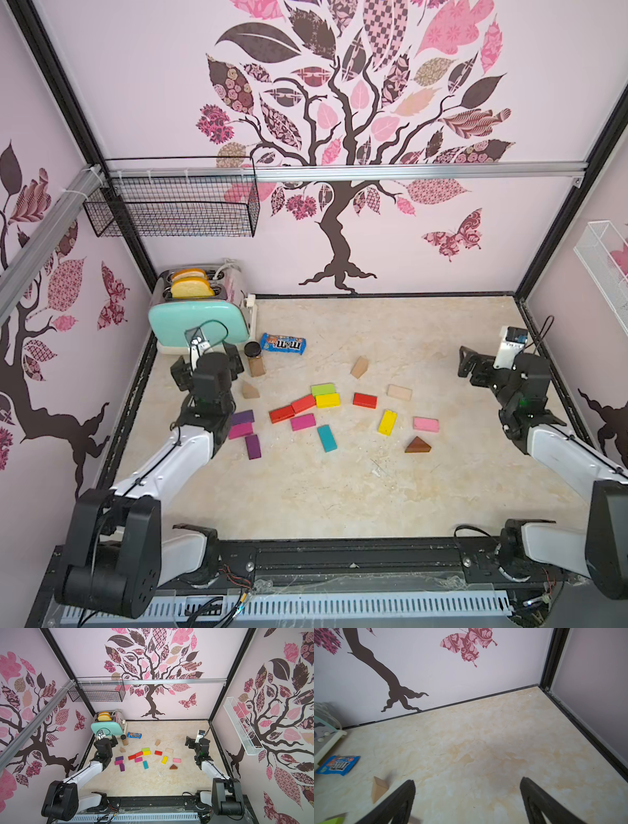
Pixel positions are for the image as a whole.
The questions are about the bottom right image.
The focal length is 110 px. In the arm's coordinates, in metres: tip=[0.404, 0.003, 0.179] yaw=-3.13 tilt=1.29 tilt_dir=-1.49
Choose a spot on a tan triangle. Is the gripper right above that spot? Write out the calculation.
Tan triangle: at (379, 788)
Where the gripper would land: (488, 819)
Error right in the image ≈ -0.259 m
Error up in the image ≈ 0.057 m
Image right, in the arm's axes = (cos(yaw), sin(yaw)) = (cos(-3.13), sin(-3.13)) = (-1.000, -0.012)
Image up, in the arm's axes = (-sin(yaw), cos(yaw)) = (0.012, -1.000)
Move = error right × image right + error up × image up = -0.259 × (-1.000, -0.012) + 0.057 × (0.012, -1.000) = (0.260, -0.054) m
New position = tip + move = (0.404, 0.003) + (0.260, -0.054) = (0.664, -0.051) m
Distance to move = √(0.260² + (-0.054)²) = 0.266 m
Lined up (within 0.02 m)? 0.266 ≥ 0.02, so no
